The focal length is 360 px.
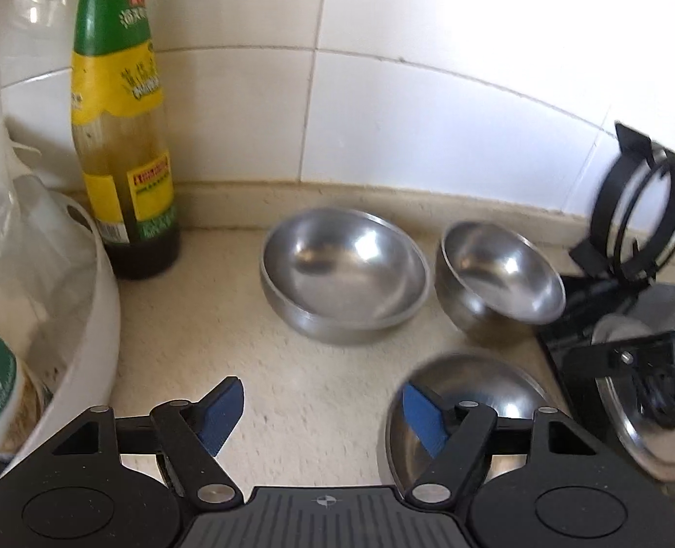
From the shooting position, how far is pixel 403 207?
342 millimetres

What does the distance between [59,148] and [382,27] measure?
0.29m

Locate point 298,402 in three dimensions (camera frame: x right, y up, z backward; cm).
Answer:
(-2.5, -8.2, -21.7)

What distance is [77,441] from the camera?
67 millimetres

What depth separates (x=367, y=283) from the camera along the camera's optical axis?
0.904 ft

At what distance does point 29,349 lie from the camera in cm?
14.3

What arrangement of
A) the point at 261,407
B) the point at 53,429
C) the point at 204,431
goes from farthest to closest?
1. the point at 261,407
2. the point at 53,429
3. the point at 204,431

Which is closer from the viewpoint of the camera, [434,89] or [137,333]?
[137,333]

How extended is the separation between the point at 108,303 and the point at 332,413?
0.527ft

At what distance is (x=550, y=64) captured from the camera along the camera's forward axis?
25.3cm

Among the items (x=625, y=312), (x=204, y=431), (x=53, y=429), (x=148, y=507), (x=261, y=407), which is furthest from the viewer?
(x=625, y=312)

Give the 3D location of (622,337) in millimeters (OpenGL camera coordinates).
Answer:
(307, -61, -292)

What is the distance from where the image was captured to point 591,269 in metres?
0.36

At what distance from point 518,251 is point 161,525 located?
1.064 ft

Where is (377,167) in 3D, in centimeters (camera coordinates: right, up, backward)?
(3.7, 9.9, -32.3)

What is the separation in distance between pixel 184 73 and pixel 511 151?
31.1cm

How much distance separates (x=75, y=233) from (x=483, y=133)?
1.171ft

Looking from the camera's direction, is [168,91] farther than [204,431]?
Yes

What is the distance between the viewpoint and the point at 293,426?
0.674ft

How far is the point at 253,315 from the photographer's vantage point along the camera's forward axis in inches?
10.31

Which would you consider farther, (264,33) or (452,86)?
(452,86)

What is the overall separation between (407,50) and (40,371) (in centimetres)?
33.5

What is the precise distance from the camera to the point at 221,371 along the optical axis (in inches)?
8.81
